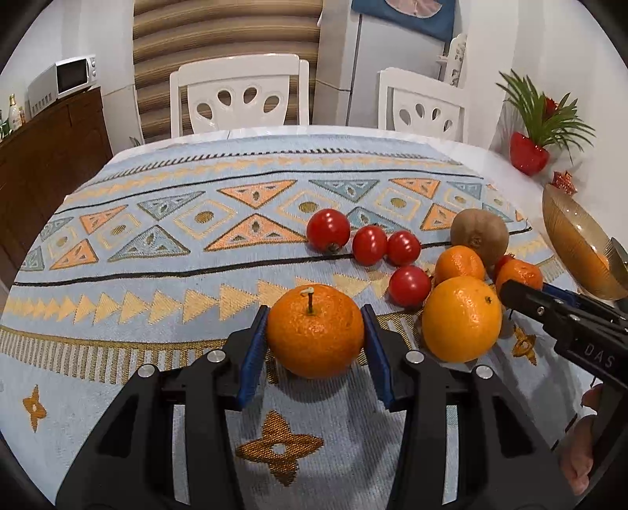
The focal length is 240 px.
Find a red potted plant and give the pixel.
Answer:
[527, 153]

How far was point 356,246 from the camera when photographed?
0.587ft

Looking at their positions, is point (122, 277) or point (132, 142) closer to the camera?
point (122, 277)

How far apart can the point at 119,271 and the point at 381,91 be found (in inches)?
26.86

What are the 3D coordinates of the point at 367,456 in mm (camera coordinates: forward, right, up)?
(91, 28, -107)

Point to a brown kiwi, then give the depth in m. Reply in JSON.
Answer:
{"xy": [478, 235], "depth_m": 0.174}

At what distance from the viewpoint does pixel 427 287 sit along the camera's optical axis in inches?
5.95

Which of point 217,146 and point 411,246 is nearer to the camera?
point 411,246

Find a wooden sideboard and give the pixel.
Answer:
[51, 156]

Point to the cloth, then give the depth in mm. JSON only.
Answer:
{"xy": [156, 274], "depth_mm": 159}

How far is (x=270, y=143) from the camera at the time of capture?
358 mm

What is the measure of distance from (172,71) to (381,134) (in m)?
1.548

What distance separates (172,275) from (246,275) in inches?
2.34

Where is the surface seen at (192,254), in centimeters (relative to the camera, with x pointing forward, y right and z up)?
(17.7, -9.7, -0.3)

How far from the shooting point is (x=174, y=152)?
33.0cm

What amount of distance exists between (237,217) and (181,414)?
0.549 feet

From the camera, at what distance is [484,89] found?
0.546 meters

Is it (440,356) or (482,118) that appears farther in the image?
(482,118)

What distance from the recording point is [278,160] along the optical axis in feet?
0.943

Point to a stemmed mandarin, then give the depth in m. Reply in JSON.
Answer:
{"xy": [314, 334], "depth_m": 0.093}

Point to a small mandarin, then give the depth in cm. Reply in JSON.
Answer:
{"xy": [459, 265], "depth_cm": 15.5}

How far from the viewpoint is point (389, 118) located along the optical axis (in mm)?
588

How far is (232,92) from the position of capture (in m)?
0.495
